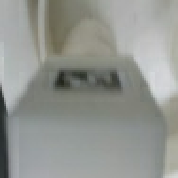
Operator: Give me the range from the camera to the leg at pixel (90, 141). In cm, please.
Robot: 6.9 cm
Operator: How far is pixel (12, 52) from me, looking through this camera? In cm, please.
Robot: 14.0 cm
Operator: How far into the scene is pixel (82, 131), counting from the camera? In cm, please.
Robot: 6.8 cm
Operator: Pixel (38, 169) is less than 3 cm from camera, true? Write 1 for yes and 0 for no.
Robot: 0
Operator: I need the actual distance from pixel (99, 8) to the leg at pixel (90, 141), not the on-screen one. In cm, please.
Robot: 9.5 cm
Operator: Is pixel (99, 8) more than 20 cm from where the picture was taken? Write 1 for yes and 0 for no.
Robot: 0
